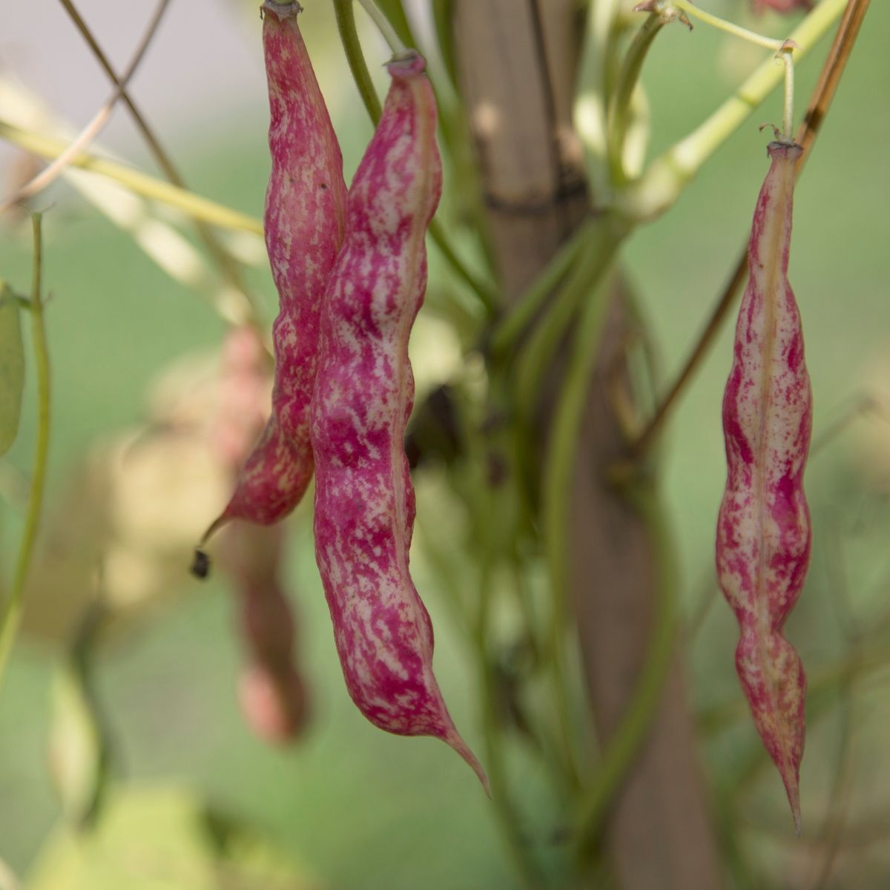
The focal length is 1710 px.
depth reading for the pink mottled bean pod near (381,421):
12.2 in
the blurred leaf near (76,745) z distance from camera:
19.2 in
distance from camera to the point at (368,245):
11.9 in
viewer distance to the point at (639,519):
16.9 in
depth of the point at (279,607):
20.1 in
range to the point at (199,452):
21.9 in
